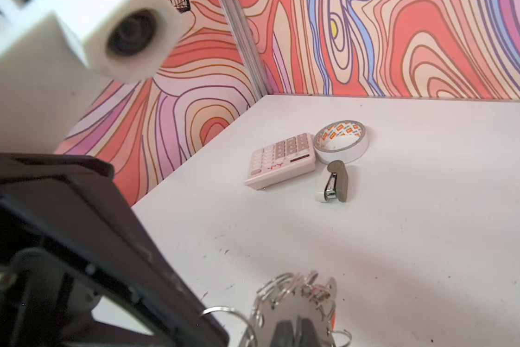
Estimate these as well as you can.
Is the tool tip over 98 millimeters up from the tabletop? yes
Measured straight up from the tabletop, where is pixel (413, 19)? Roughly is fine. 123 millimeters
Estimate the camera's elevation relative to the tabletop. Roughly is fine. 299 millimeters
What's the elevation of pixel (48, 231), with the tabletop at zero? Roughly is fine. 259 millimeters
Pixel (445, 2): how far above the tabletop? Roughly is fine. 142 millimeters
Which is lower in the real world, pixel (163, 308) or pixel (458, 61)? pixel (458, 61)
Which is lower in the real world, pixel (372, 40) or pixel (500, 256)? pixel (500, 256)
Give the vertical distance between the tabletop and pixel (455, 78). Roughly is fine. 18 millimeters
